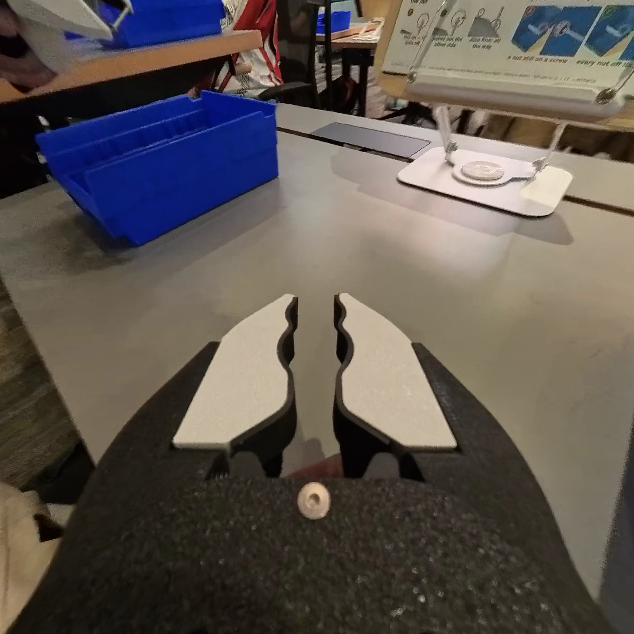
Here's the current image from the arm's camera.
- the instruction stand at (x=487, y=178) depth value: 40 centimetres
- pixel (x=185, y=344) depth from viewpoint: 26 centimetres
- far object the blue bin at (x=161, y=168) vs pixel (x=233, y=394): the blue bin at (x=161, y=168)
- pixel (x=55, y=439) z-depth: 94 centimetres
